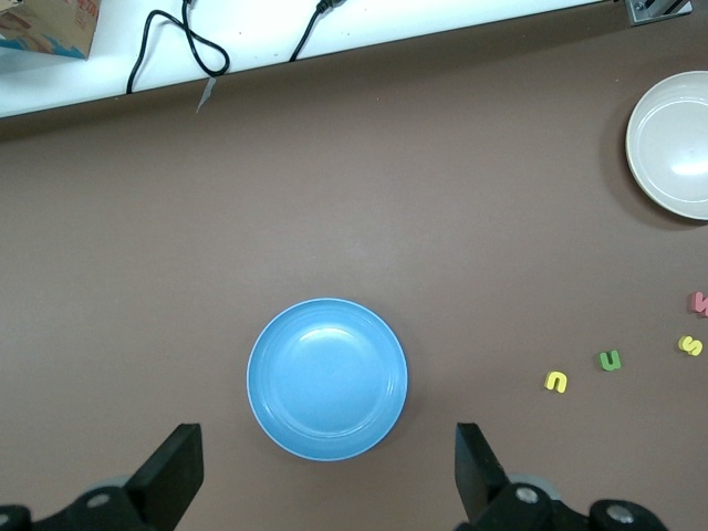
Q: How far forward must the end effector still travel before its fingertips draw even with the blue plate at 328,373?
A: Roughly 14.6 inches.
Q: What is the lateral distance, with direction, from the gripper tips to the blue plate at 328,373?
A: Around 1.1 inches to the left.
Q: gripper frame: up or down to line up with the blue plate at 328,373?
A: Move the gripper down.
